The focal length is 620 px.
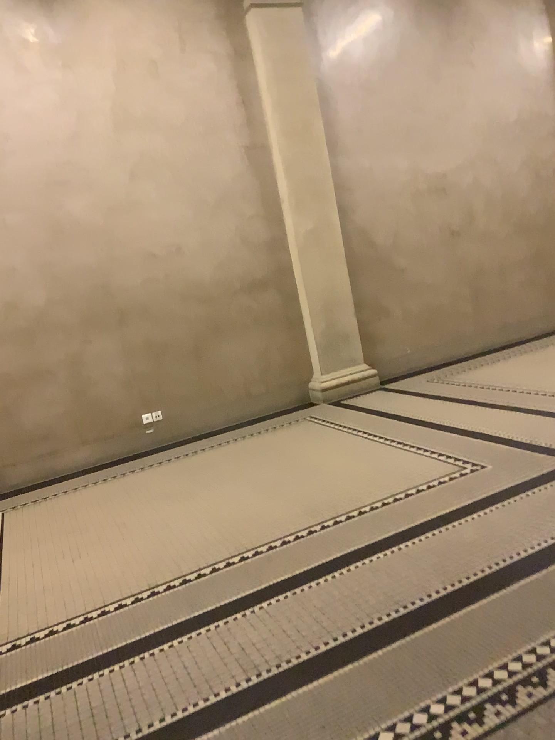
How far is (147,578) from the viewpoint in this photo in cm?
313

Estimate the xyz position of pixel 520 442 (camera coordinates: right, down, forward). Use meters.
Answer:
(1.63, 0.54, 4.11)

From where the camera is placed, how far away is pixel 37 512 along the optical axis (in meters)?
4.60

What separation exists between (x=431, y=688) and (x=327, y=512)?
162 centimetres

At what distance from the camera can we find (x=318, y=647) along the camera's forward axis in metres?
2.27

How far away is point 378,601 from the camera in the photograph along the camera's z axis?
98.1 inches

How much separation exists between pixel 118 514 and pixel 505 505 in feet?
8.15

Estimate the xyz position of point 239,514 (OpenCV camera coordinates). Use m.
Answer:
(-0.22, 0.94, 3.78)

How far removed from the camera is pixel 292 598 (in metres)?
2.66

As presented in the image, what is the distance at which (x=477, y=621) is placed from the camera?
2.25m

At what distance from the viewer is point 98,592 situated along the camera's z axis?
3072 millimetres

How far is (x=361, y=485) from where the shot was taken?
3.87m

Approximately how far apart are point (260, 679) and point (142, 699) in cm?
43

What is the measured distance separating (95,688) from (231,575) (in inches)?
33.6

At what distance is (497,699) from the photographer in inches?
72.9

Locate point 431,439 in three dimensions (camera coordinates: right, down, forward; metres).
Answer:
(1.15, 0.57, 4.56)
